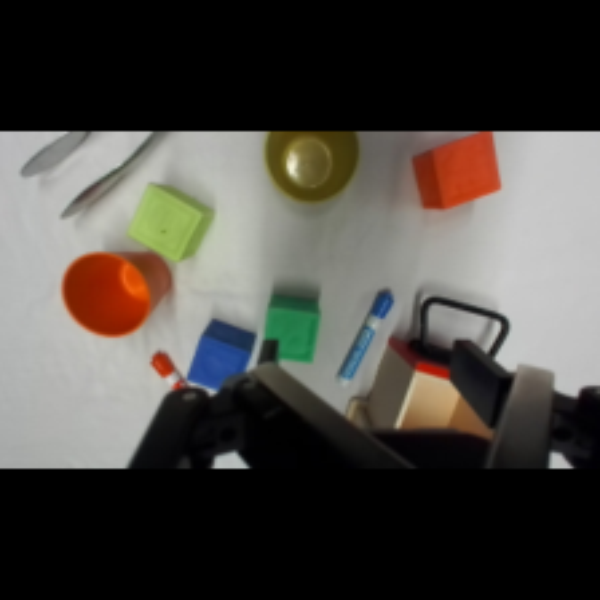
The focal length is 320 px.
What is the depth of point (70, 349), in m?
0.39
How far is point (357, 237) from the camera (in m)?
0.36
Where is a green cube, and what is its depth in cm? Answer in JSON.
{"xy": [172, 223], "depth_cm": 31.0}
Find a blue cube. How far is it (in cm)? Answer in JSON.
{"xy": [223, 352], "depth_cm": 34.3}
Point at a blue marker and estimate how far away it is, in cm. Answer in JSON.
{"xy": [384, 304], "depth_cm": 36.8}
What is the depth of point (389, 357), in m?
0.38
